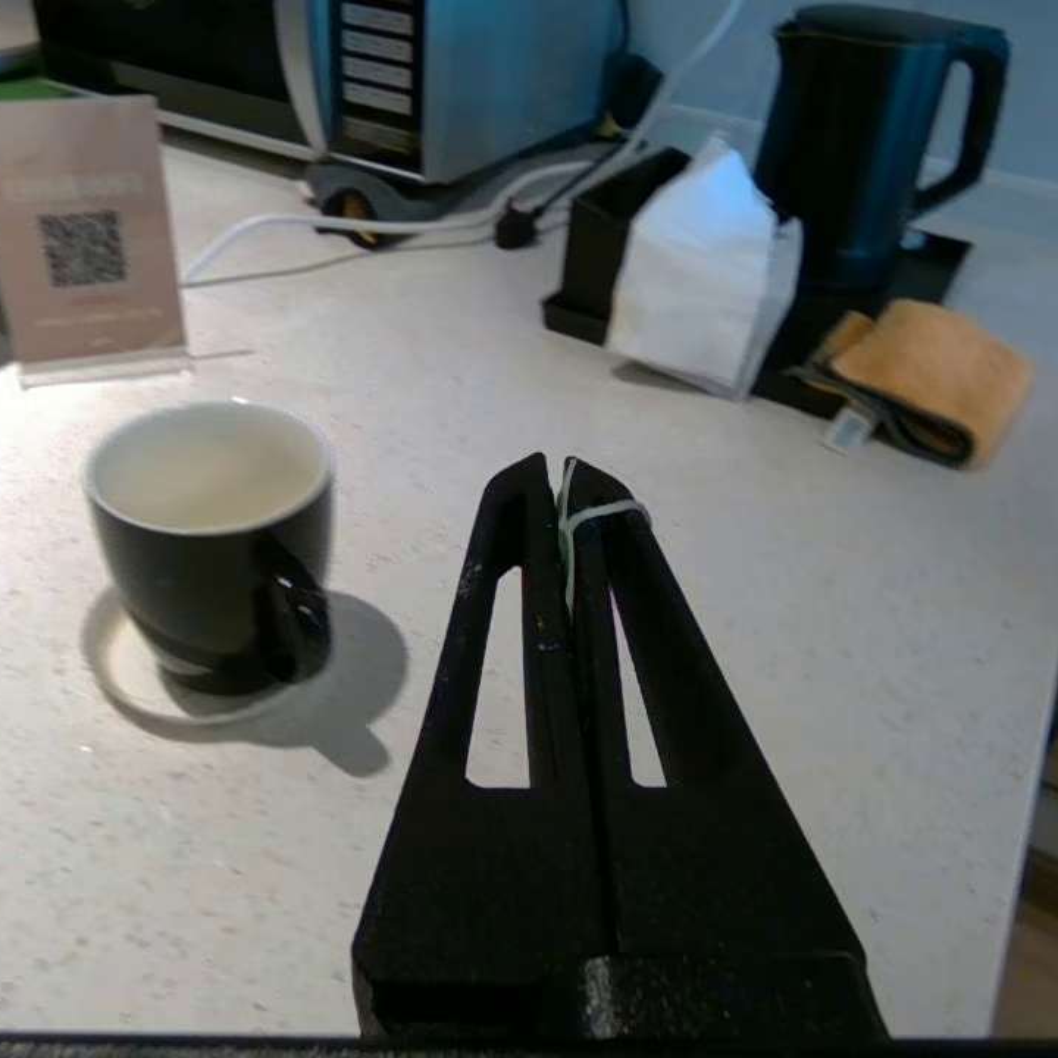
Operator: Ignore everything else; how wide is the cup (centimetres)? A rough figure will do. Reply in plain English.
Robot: Somewhere near 8cm.
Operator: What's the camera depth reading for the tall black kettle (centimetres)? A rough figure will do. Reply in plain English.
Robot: Its depth is about 68cm.
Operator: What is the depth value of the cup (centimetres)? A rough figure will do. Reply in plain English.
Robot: The cup sits about 33cm away.
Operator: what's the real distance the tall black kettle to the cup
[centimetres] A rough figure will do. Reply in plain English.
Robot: I get 59cm.
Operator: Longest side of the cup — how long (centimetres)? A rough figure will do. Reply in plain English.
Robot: I make the cup about 12cm.
